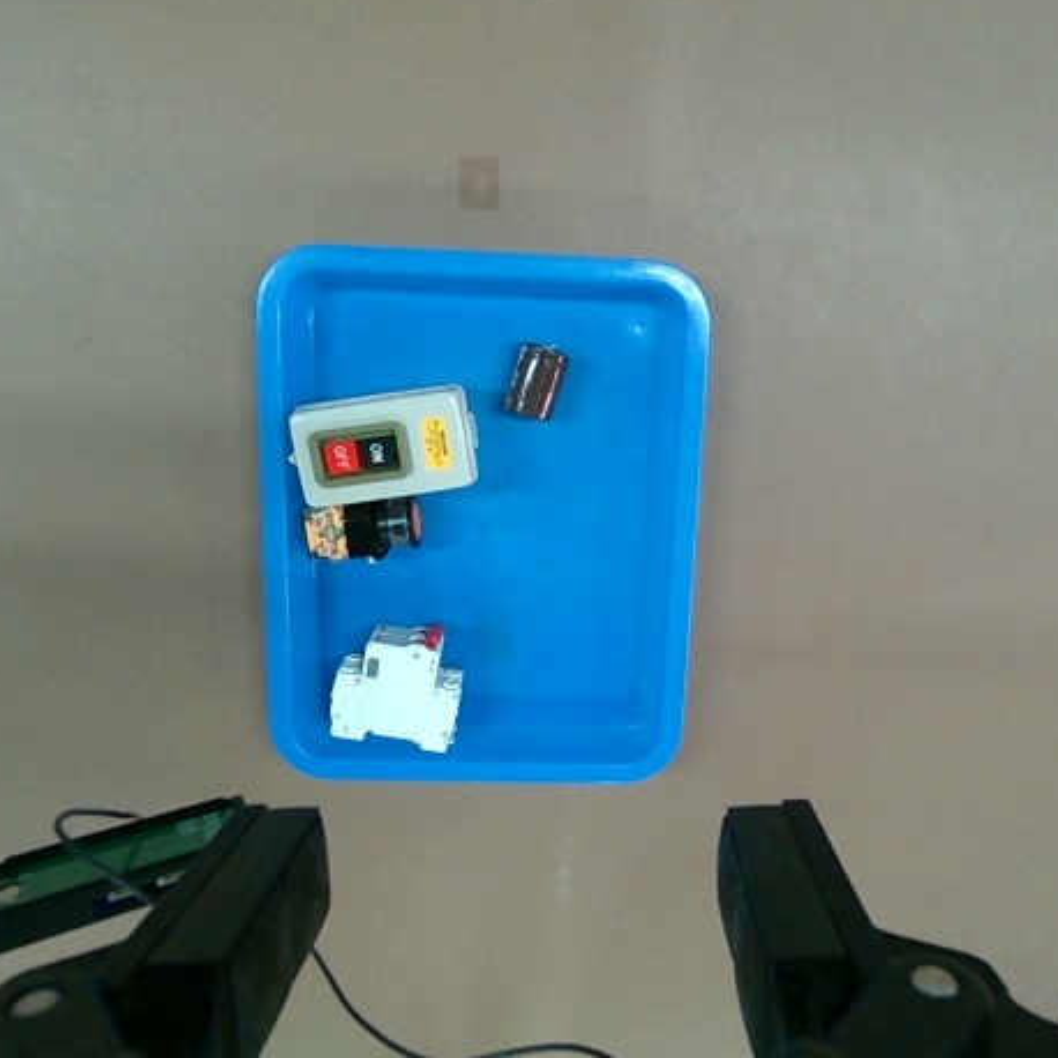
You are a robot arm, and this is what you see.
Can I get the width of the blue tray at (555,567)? 26.2 centimeters
